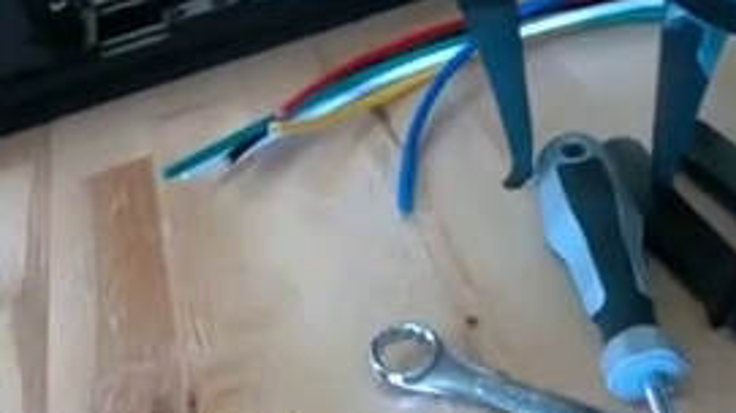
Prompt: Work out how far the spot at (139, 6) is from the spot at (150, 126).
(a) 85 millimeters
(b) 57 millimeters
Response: (a)

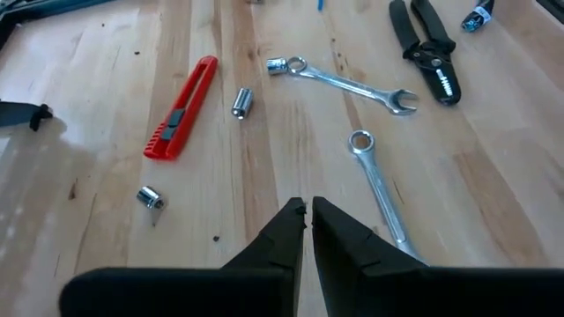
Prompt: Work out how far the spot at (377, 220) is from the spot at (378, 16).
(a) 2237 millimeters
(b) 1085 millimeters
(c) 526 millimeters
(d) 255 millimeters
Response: (d)

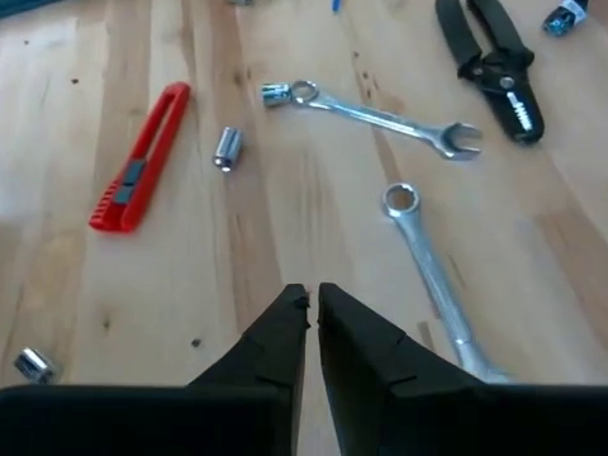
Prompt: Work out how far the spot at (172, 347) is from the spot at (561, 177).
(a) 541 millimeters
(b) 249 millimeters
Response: (b)

